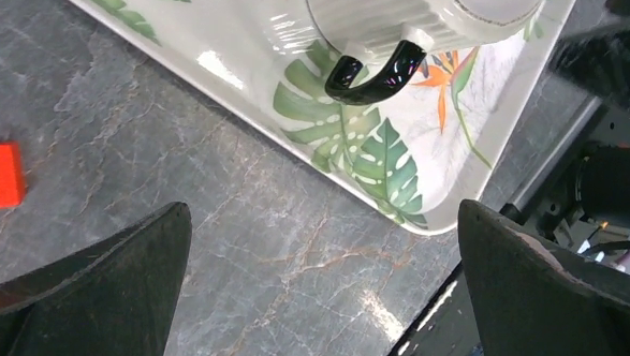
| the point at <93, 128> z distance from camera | 22 centimetres |
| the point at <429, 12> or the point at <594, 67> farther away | the point at <429, 12> |
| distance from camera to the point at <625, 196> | 34 centimetres |
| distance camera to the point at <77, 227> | 22 centimetres |
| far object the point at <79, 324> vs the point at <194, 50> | the point at <194, 50> |
